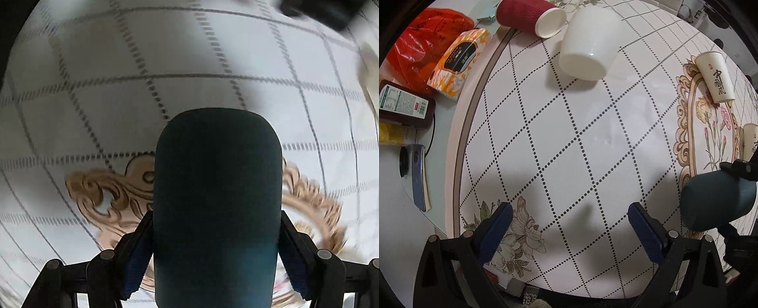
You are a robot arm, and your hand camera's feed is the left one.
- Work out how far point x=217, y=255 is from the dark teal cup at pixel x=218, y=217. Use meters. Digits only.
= 0.017
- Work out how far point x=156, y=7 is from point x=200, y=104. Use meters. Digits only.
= 0.080
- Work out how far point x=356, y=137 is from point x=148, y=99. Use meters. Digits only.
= 0.198
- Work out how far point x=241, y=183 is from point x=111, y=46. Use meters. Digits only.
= 0.122
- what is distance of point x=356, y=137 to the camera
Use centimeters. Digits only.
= 15.3
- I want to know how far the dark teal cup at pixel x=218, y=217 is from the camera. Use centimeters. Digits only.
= 8.1
